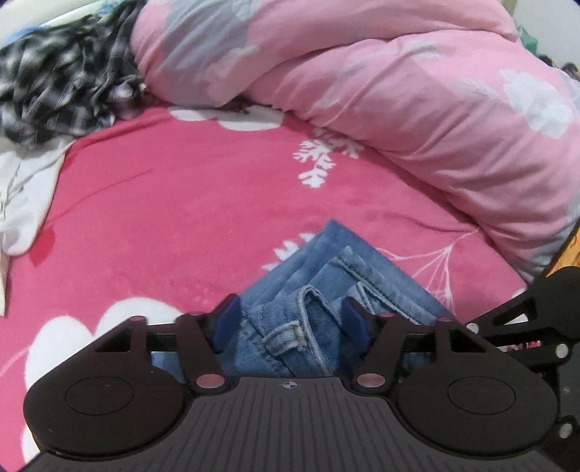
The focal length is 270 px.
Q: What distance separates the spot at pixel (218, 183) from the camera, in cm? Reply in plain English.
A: From the viewpoint of this photo, the spot at pixel (218, 183) is 28.4 cm away.
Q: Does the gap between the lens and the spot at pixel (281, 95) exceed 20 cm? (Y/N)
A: Y.
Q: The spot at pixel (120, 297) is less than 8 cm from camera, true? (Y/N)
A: N.
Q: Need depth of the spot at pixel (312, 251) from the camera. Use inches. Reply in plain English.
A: The estimated depth of the spot at pixel (312, 251) from the camera is 8.8 in.
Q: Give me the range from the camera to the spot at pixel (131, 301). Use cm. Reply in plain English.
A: The estimated depth of the spot at pixel (131, 301) from the camera is 19.5 cm.
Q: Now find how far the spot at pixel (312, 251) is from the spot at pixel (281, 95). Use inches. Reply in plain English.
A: A straight line from the spot at pixel (281, 95) to the spot at pixel (312, 251) would be 8.8 in long.
